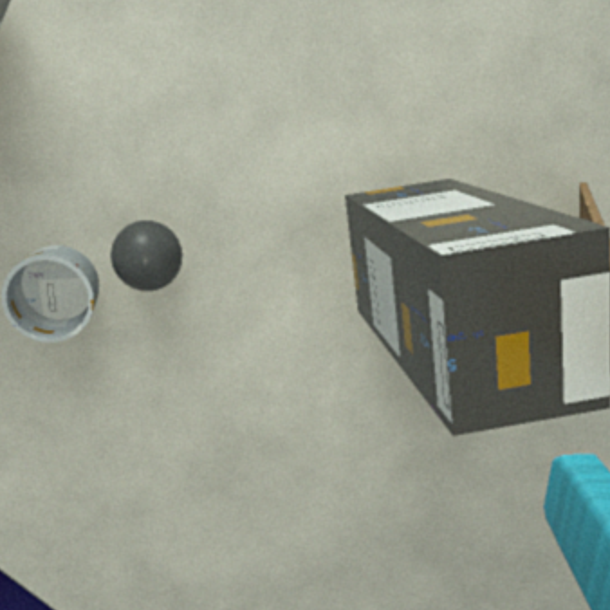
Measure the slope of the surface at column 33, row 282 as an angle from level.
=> 1 deg
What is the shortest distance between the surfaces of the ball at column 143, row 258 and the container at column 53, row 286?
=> 1.3 centimeters
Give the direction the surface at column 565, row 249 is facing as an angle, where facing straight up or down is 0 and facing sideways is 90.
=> 0 deg
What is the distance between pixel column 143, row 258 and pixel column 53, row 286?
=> 7.0 centimeters
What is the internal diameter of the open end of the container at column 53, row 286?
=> 4.3 centimeters
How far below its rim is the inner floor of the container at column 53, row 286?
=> 3.3 centimeters
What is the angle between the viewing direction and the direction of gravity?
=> 17 deg
